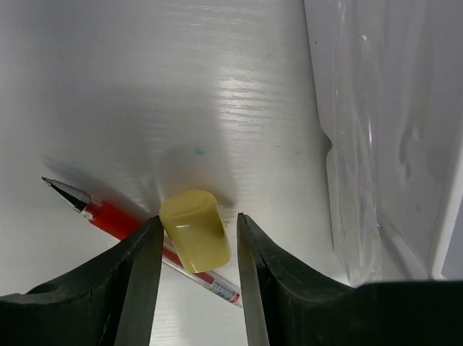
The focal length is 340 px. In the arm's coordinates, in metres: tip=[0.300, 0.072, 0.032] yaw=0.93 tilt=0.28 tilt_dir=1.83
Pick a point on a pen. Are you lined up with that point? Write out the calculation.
Pen: pixel (103, 214)
Spot straight below the gripper: (199, 222)
Error right in the picture: about -0.040 m
Error up in the picture: about 0.008 m
Picture right, in the arm's axes = (cos(yaw), sin(yaw)) = (cos(0.93), sin(0.93)) = (0.598, 0.802)
Picture up, in the arm's axes = (-sin(yaw), cos(yaw)) = (-0.802, 0.598)
Move = error right * picture right + error up * picture up = -0.040 * (0.598, 0.802) + 0.008 * (-0.802, 0.598) = (-0.030, -0.027) m
Target = tip + move = (0.300, 0.072) + (-0.030, -0.027) = (0.270, 0.045) m
Distance to move = sqrt((-0.030)^2 + (-0.027)^2) = 0.040 m
Lined up (within 0.02 m)? 0.040 >= 0.02, so no
